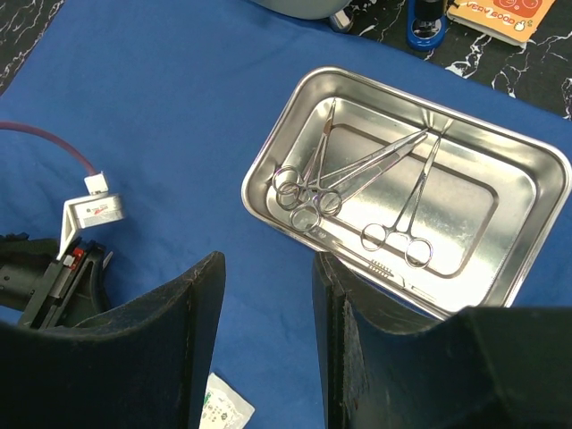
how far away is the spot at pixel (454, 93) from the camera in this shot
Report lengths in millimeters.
Somewhere near 333 millimeters.

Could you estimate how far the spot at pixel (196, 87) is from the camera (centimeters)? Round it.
It's roughly 41 centimeters from the lens.

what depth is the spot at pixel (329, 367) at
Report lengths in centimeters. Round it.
Its depth is about 11 centimeters.

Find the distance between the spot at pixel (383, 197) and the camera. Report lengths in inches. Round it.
I'd estimate 13 inches.

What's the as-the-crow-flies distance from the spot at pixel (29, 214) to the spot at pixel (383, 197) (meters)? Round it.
My estimate is 0.43 meters.

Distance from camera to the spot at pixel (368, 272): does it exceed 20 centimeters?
yes

